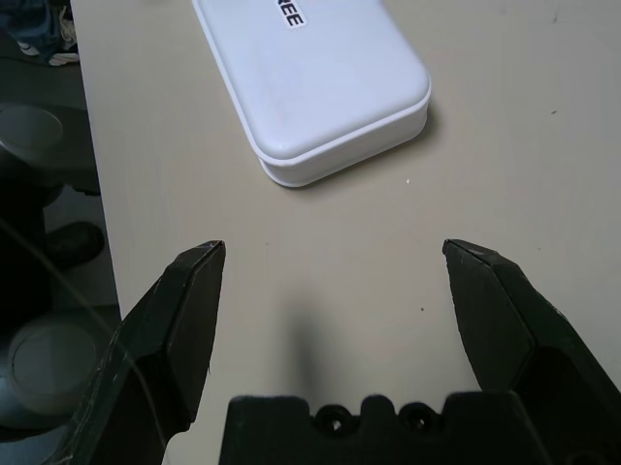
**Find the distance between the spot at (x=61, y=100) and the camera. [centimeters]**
122.5 centimeters

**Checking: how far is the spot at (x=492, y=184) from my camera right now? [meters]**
0.175 meters

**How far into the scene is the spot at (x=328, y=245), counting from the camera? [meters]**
0.175 meters

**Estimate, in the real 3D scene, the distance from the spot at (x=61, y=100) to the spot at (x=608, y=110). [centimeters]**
144.9 centimeters

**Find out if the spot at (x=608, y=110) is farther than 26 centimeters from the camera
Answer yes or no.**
No

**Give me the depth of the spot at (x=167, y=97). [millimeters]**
218 millimeters

